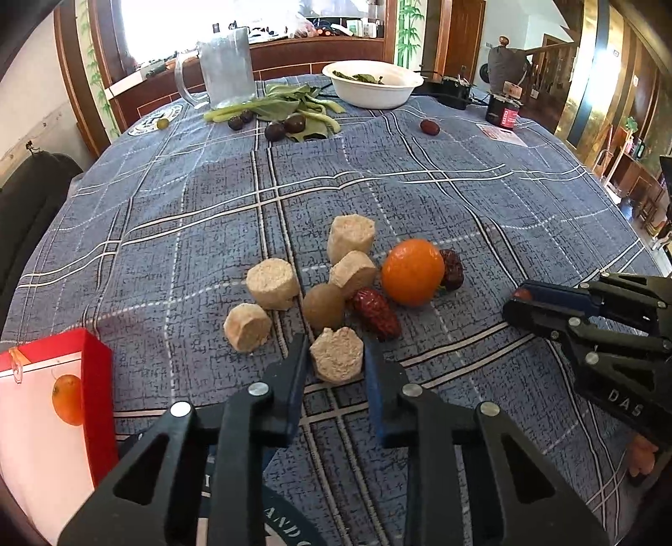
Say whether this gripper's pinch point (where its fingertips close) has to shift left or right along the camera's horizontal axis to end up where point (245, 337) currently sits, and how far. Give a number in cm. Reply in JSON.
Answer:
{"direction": "left", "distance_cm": 4.1}

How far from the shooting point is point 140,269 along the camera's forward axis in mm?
154

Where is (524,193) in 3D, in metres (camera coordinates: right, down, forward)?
(0.202, -0.088, 0.206)

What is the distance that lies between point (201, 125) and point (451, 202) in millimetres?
363

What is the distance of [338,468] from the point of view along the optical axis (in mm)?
92

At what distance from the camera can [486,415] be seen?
0.06 meters

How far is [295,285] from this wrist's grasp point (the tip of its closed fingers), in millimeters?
37

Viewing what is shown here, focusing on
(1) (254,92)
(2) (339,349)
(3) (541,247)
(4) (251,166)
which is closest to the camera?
(2) (339,349)

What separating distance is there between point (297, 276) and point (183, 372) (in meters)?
0.09

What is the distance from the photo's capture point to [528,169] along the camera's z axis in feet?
0.80

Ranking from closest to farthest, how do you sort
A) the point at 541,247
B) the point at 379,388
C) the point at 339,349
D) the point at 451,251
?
1. the point at 379,388
2. the point at 339,349
3. the point at 451,251
4. the point at 541,247

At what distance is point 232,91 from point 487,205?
1.236 feet

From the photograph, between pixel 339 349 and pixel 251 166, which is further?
pixel 251 166

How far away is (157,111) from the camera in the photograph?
1.260ft

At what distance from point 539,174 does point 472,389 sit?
30.6cm

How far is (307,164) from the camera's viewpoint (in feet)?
0.71

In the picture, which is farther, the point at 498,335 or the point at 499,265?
the point at 499,265

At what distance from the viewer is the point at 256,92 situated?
32.1 centimetres

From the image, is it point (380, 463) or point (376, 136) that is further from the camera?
point (376, 136)

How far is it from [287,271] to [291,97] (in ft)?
1.02

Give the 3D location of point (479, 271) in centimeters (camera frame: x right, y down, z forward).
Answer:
(9.8, -0.4, 15.3)

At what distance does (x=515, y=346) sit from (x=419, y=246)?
8.6 cm

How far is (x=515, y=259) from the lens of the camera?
157mm

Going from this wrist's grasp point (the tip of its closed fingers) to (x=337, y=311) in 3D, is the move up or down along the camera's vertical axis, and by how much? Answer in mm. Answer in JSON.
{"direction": "up", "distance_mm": 19}

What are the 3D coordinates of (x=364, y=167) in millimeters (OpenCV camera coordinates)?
(29, -98, 217)

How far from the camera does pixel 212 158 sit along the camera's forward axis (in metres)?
0.24

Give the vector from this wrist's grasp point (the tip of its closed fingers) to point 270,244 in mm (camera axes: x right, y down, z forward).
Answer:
(-40, -56, 34)
